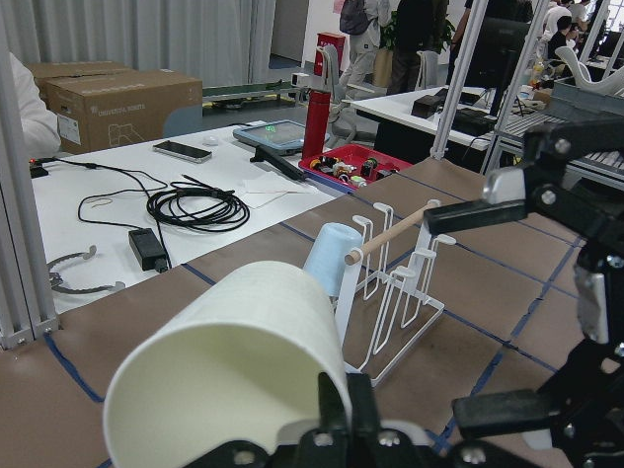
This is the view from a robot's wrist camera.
Range to the spot at pixel (177, 117)?
A: 124.5 inches
B: 265.3 inches
A
I'd like to know which is nearer the camera: the spot at pixel (67, 39) or the spot at pixel (128, 266).
A: the spot at pixel (67, 39)
B: the spot at pixel (128, 266)
B
From this vantage point, how far off is the spot at pixel (565, 84)?
A: 83.7 inches
B: 130.1 inches
A
